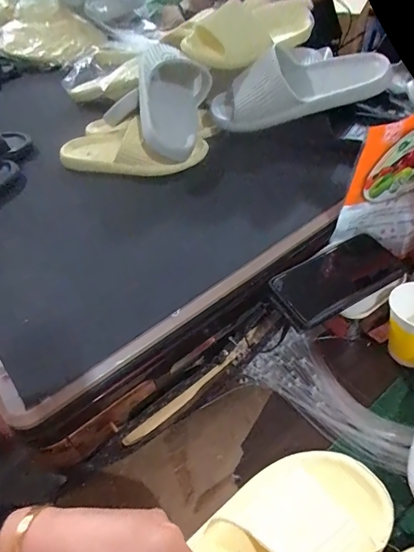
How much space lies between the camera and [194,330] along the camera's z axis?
17.34 inches

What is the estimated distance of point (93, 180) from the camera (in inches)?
25.68

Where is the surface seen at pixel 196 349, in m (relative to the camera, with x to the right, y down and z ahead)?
(-0.013, 0.089, 0.462)

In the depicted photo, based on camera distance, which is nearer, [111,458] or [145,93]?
[111,458]

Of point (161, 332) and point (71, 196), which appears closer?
point (161, 332)

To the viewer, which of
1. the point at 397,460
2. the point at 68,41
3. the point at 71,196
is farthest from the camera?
the point at 68,41

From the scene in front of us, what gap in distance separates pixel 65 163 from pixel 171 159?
18.6cm

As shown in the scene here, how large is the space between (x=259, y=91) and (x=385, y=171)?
0.249 metres

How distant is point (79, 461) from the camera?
16.32 inches

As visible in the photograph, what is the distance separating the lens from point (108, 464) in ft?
1.328

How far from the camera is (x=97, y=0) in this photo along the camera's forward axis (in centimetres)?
110.0

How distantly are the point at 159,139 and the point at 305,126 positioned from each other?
23.5 centimetres

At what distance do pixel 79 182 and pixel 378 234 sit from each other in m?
0.486

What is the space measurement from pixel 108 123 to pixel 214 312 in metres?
0.432

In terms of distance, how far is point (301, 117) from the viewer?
60.8 centimetres

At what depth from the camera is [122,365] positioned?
394 millimetres

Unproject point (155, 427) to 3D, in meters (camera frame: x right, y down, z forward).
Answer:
(-0.059, 0.172, 0.437)

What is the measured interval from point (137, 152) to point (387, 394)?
0.485 metres

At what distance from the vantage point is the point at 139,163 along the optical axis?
0.619 m

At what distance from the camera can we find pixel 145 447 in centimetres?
42.1

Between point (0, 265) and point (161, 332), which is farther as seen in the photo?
point (0, 265)

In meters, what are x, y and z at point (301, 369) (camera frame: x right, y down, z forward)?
(0.114, 0.112, 0.464)

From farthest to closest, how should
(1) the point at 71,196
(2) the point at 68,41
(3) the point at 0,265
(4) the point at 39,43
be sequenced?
1. (4) the point at 39,43
2. (2) the point at 68,41
3. (1) the point at 71,196
4. (3) the point at 0,265
